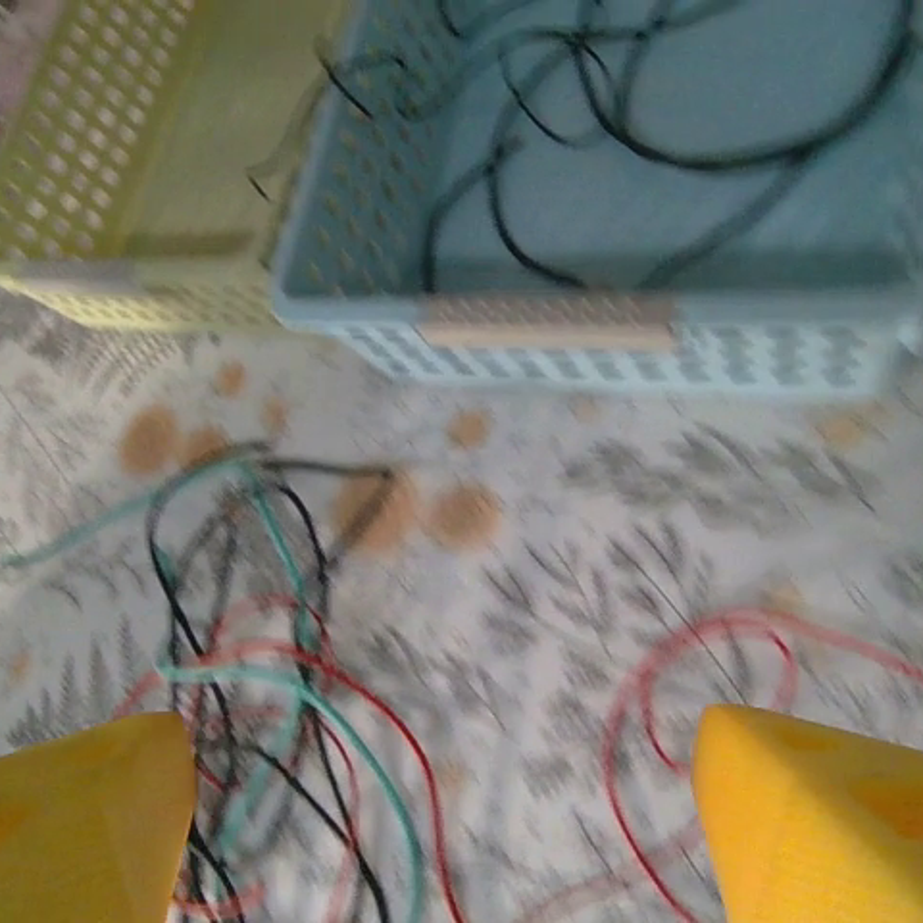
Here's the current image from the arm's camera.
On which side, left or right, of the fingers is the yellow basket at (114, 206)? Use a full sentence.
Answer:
Measured against the claw, the yellow basket at (114, 206) lies left.
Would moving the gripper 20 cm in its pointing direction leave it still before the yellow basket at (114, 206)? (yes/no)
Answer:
yes
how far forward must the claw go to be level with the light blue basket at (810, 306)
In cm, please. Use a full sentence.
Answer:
The approach-axis offset between the TCP and the light blue basket at (810, 306) is 12 cm.
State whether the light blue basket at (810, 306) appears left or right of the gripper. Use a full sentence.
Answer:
Compared with the jaws, the light blue basket at (810, 306) is off to the right.
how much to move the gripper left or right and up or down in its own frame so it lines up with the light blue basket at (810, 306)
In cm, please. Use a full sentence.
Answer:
It's 9 cm right and 3 cm up in the gripper's frame.
